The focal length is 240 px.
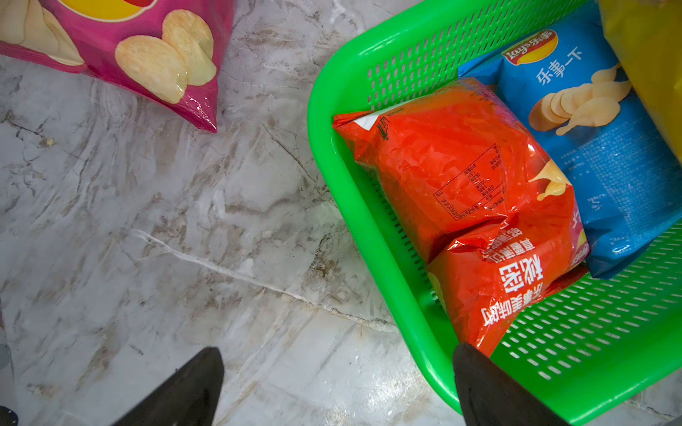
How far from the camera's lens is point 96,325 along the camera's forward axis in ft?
0.793

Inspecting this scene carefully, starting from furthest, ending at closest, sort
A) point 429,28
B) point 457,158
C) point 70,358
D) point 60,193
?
point 60,193, point 70,358, point 429,28, point 457,158

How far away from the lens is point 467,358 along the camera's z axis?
8.4 cm

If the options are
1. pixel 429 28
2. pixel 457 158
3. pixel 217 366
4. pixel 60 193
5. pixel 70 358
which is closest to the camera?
pixel 217 366

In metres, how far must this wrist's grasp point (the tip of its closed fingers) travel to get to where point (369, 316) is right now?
0.149

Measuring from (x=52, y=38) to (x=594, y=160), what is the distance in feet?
1.467

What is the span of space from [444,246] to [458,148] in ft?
0.225

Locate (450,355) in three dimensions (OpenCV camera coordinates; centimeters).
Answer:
(7.7, 8.5, 16.1)

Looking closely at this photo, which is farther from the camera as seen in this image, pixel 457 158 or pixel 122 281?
pixel 122 281

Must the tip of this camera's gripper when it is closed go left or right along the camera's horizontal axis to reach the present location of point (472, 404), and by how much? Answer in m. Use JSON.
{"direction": "right", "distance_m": 0.047}

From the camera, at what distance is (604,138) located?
0.586ft

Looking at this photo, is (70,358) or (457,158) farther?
(70,358)

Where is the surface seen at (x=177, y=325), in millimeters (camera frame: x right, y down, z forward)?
(-160, 98, 240)

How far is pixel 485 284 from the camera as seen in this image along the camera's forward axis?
15.5 centimetres

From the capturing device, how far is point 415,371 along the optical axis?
227 millimetres

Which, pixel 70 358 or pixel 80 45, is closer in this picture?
pixel 80 45

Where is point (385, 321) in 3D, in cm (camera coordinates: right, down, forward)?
(4.8, 9.2, 23.5)

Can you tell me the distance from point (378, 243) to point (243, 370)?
0.613 feet

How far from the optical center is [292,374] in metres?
0.230

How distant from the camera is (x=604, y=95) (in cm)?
17.7

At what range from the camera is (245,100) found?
0.908ft

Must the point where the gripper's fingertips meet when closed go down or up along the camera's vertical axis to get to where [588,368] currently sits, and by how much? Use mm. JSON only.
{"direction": "down", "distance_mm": 36}

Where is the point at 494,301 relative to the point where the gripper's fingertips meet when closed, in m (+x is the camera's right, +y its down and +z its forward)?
(0.101, -0.002, 0.057)

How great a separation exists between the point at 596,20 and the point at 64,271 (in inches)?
20.87

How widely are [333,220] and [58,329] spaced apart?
29.9cm

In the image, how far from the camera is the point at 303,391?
227mm

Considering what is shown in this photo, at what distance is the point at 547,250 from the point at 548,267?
11 millimetres
